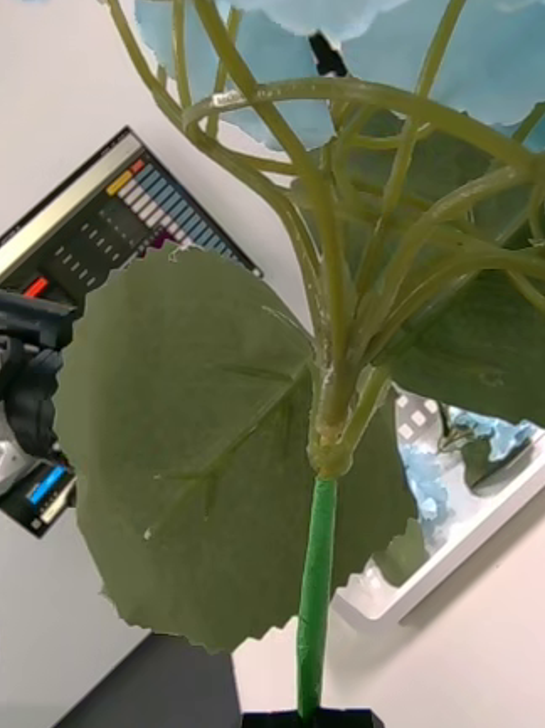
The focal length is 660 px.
Of point (189, 234) and point (424, 621), which lies nearer to the camera? Answer: Point (424, 621) is nearer the lens.
Which of these two is further from the camera: point (342, 594), point (41, 718)? Answer: Point (41, 718) is the more distant one.
Checking: how far is point (86, 205) from my camera right now? Roughly is fine. Answer: About 1988 millimeters.
Tell me the distance from the viewpoint to point (367, 666). Roughly is fine. Answer: Point (367, 666) sits about 679 millimeters away.
How far from the camera would you say point (401, 695) is? Roughly is fine. Answer: I'd say 620 millimeters.
